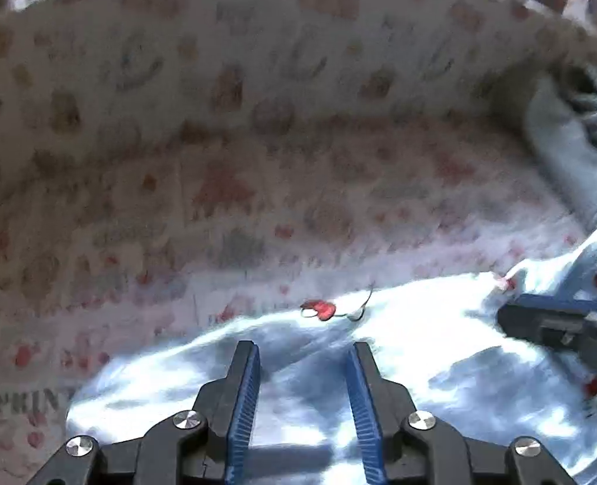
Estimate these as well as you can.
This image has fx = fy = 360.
<question>Measured from the camera, is the grey folded garment at 589,167 farther than the point at 47,334? True or false?</question>
<answer>true</answer>
<question>Quick one: depth of the point at 404,244 (millimeters)? A rough figure will do.</question>
<answer>202 millimetres</answer>
<question>Q: distance between the padded patterned wall at 183,61 and the point at 404,244 (millimeters)? A rough figure will do.</question>
<answer>186 millimetres</answer>
<question>Length of the straight line joining the grey folded garment at 589,167 and the patterned bed sheet at 183,231 (millimeters)? A rough figure will do.</question>
<answer>306 millimetres</answer>
<question>Can you measure the point at 382,254 to the point at 540,206 (millimeters)? A rough figure will do.</question>
<answer>157 millimetres</answer>
